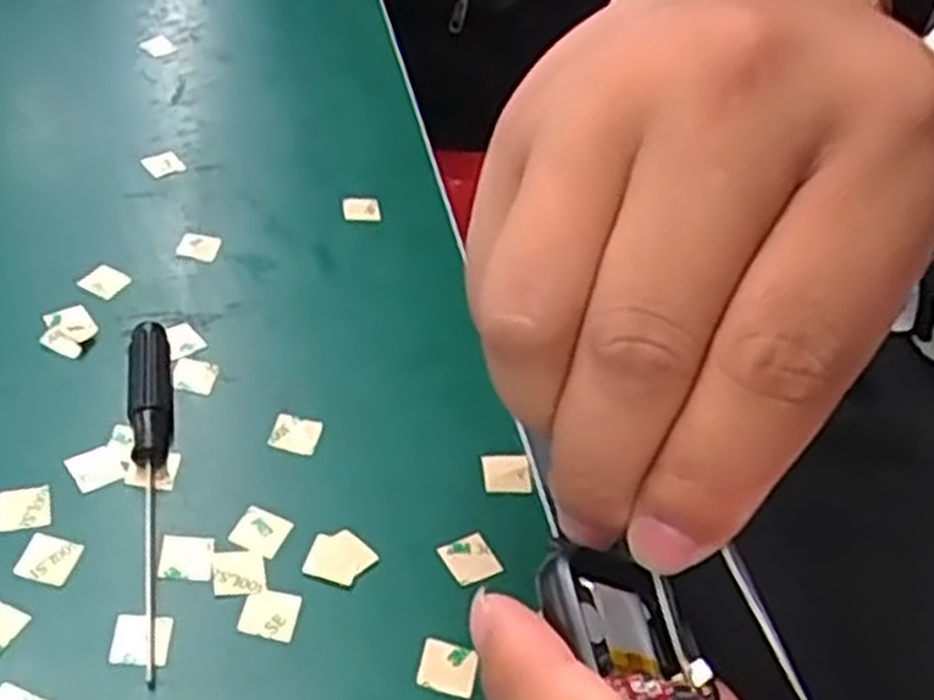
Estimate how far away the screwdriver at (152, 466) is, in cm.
29.3
